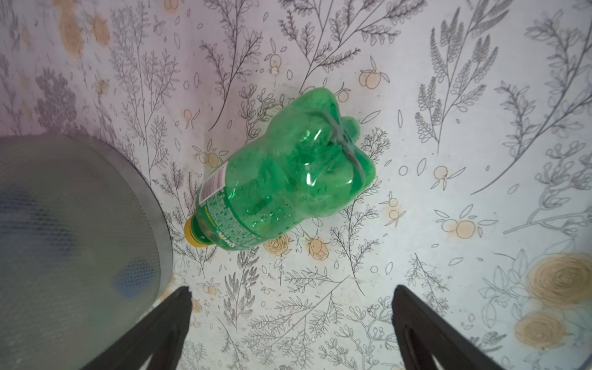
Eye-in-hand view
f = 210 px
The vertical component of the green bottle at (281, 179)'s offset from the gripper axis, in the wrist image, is four centimetres up.
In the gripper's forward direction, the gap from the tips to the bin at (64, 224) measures six centimetres.
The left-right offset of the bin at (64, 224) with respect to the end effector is sixteen centimetres to the left.
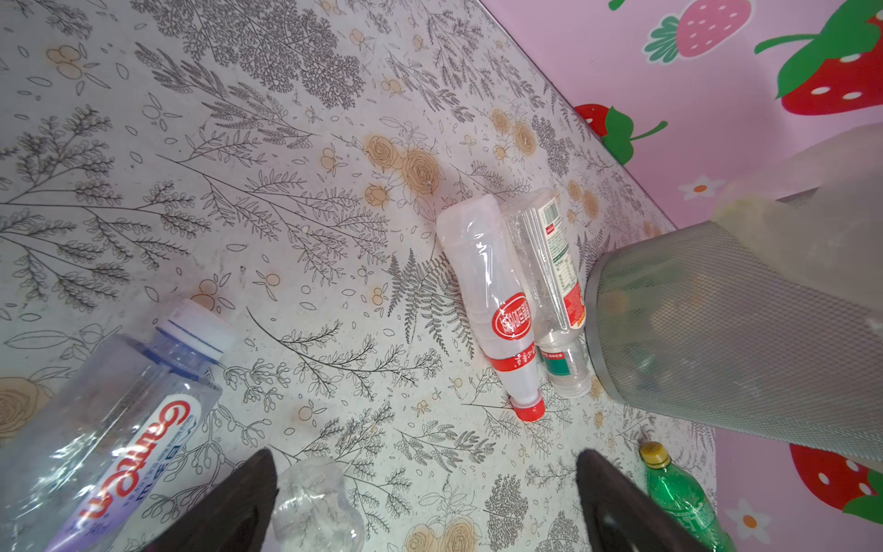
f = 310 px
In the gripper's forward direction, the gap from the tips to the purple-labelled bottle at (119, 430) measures three centimetres.
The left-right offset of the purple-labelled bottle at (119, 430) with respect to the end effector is thirteen centimetres to the left.
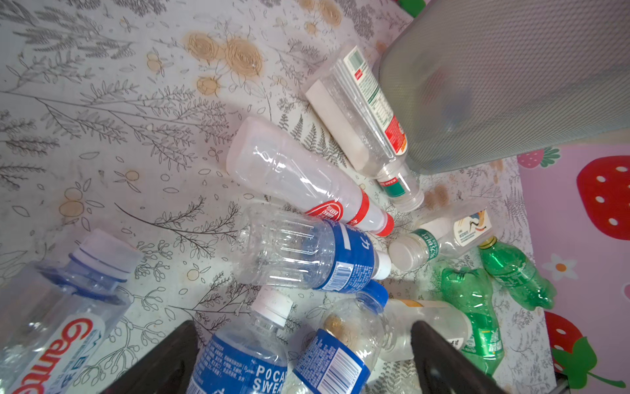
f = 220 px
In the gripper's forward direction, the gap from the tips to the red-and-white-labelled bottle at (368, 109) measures nineteen centimetres.
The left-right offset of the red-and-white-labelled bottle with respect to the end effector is seven centimetres to the right.
